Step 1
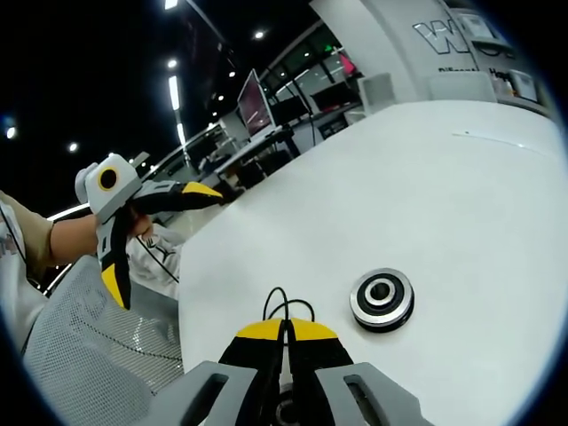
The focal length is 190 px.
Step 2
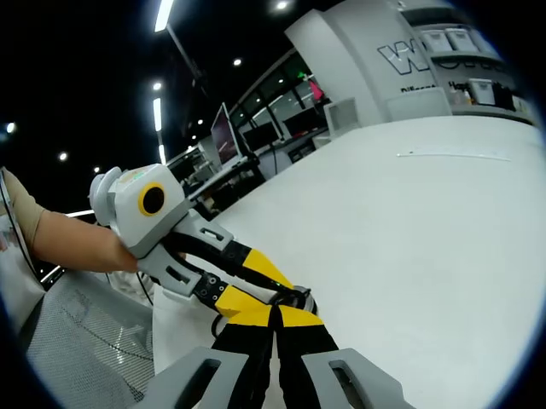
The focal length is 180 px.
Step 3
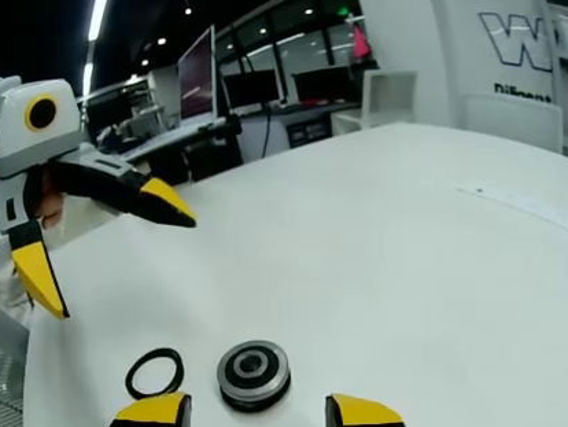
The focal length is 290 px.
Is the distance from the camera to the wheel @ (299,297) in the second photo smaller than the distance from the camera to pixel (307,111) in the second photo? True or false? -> true
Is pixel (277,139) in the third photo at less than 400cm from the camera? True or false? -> true
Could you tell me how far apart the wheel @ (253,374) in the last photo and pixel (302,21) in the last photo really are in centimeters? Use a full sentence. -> The estimated distance from pixel (302,21) in the last photo to the wheel @ (253,374) in the last photo is 404.0cm.
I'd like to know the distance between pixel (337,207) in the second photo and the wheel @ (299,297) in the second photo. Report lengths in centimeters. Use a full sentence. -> From pixel (337,207) in the second photo to the wheel @ (299,297) in the second photo it is 17.5cm.
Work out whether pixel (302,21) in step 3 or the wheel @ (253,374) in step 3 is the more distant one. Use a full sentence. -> Measured from the camera, the farther of pixel (302,21) in step 3 and the wheel @ (253,374) in step 3 is pixel (302,21) in step 3.
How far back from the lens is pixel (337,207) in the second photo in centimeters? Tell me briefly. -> The depth of pixel (337,207) in the second photo is 26.8cm.
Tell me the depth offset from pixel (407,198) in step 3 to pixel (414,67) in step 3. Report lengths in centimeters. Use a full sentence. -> Seen from the camera, pixel (414,67) in step 3 lies further off than pixel (407,198) in step 3 by about 151.4cm.
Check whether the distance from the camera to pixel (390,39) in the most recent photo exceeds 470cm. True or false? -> false
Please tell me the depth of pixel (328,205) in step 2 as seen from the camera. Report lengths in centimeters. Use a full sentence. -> In camera coordinates, pixel (328,205) in step 2 has a depth of 28.6cm.
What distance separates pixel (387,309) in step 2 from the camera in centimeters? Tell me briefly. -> Pixel (387,309) in step 2 sits 10.2cm from the camera.
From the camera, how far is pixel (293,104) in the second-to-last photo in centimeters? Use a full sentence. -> Measured from the camera, pixel (293,104) in the second-to-last photo is 316.3cm away.
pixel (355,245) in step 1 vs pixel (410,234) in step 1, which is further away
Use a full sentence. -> Comparing how far pixel (355,245) in step 1 and pixel (410,234) in step 1 are from the camera, the farther is pixel (355,245) in step 1.
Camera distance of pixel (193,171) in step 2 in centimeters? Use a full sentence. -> The estimated depth of pixel (193,171) in step 2 from the camera is 324.2cm.
